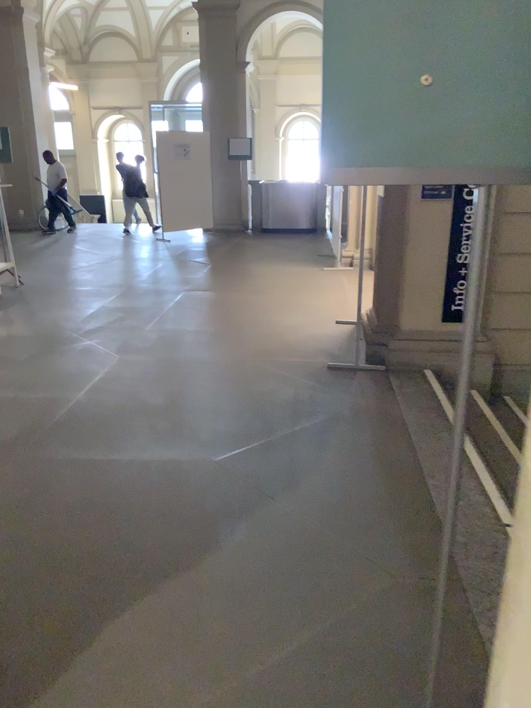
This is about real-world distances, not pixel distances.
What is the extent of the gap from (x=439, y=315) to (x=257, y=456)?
1.87 metres

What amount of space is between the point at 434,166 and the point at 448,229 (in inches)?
129

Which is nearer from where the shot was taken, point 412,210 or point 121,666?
point 121,666

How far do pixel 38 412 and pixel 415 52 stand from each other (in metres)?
3.28

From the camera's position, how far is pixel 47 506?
2.60 metres

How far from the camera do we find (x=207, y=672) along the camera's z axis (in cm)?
175

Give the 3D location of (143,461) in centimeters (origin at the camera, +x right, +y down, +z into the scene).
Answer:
(-62, 56, 298)

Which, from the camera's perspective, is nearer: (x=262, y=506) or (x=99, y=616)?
(x=99, y=616)

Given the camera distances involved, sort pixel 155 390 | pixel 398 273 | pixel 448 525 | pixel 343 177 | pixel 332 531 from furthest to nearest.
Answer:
pixel 398 273, pixel 155 390, pixel 332 531, pixel 448 525, pixel 343 177

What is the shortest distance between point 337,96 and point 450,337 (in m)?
3.56

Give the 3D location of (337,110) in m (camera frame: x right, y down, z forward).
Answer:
(0.10, -0.35, 0.85)

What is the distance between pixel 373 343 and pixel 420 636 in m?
2.68

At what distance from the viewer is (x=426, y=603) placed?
2014mm

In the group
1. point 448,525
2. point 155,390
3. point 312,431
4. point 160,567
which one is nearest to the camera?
point 448,525

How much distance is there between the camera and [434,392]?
3775mm

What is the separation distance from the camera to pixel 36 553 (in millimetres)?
2287

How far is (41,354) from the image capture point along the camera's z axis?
184 inches

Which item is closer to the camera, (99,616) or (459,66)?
(459,66)

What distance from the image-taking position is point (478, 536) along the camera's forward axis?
2.31 m

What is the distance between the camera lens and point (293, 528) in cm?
244

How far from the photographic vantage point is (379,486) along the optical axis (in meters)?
2.74

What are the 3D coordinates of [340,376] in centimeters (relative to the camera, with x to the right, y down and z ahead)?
(51, 17, 409)

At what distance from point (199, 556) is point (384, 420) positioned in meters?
1.54
